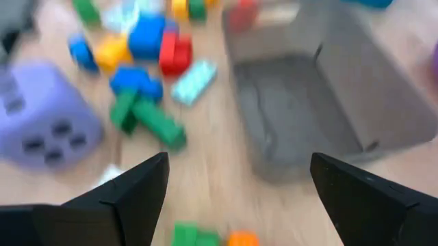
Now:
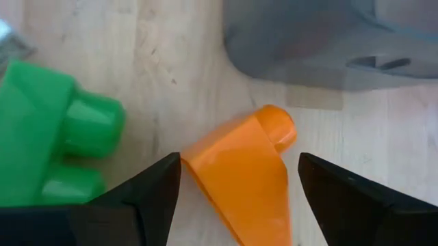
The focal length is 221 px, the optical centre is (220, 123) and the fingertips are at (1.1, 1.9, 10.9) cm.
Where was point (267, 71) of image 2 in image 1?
[285, 173]
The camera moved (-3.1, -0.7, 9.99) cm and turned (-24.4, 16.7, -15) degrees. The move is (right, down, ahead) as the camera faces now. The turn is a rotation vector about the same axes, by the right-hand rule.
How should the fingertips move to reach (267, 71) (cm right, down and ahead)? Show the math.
In image 1: (285, 173)
Lens distortion: small
Without the rotation = (285, 173) rotated by (24.4, -16.7, 15) degrees = (216, 84)
Disparity in x = 216 - 267 = -51 px
Pixels from centre = 216 - 220 = -4 px
Depth = (focal length · move right - pixels from centre · move ahead) / disparity = (221 · (-3.1) - (-4) · 9.99) / (-51) = (-685.1 - (-39.96)) / (-51) = -645.14 / (-51) = 12.6 cm
Right of the camera = (x - centre x) · depth / focal length = (267 - 220) · 12.6 / 221 = 2.7 cm
Down from the camera = (y - centre y) · depth / focal length = (71 - 123) · 12.6 / 221 = -3.0 cm
From the fingertips = (right, down, depth) - fingertips = (2.7, -3.0, 12.6) - (1.1, 1.9, 10.9) = (1.6, -4.9, 1.7) cm
If I closed now, would that point be between the fingertips? no
